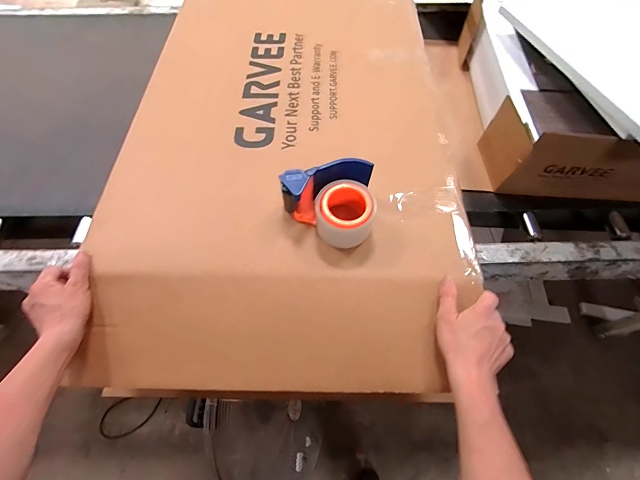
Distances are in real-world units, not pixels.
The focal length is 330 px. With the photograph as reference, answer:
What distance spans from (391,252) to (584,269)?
21.03 inches

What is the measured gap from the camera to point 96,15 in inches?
45.62

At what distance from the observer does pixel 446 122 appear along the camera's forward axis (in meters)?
0.767

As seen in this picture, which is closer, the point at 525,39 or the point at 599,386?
the point at 525,39

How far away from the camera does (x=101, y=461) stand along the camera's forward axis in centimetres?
115.1

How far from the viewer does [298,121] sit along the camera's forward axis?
630mm

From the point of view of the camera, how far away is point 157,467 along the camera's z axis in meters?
1.163

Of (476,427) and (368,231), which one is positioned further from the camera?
(368,231)

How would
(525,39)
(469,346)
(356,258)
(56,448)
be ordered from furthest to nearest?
(56,448) > (525,39) > (356,258) > (469,346)

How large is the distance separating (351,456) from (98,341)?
1.052 metres

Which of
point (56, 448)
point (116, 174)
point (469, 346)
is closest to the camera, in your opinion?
point (469, 346)

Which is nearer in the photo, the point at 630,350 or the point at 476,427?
the point at 476,427

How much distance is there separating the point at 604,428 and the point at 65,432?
2031 millimetres

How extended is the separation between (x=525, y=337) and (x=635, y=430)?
18.04 inches

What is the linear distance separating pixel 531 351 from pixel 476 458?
4.336 feet

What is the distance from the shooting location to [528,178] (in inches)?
27.82

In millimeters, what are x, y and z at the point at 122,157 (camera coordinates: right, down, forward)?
(-356, -148, 594)

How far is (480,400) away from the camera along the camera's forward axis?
0.371 meters

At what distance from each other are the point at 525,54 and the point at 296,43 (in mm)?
562

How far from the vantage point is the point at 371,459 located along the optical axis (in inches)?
46.62

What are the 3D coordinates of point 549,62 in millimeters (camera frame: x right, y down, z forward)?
(548, -423, 786)

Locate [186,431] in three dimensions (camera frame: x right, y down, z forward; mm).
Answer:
(-488, 700, 1204)

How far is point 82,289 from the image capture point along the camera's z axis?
0.456 meters
